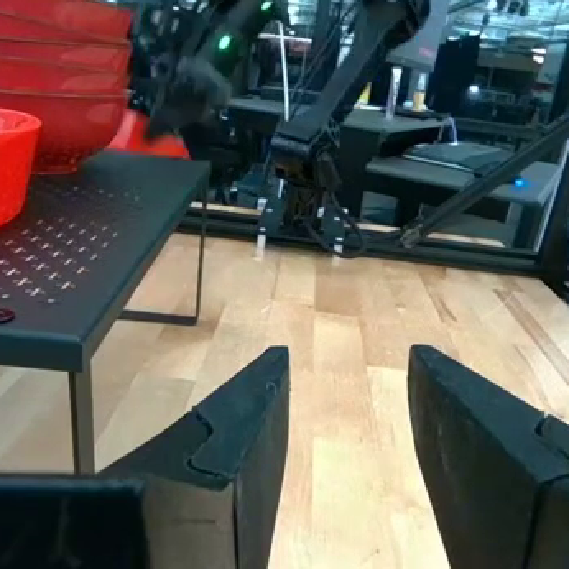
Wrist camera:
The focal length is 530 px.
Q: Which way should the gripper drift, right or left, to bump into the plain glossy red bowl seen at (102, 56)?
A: left
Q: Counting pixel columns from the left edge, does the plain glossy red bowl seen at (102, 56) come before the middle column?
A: yes
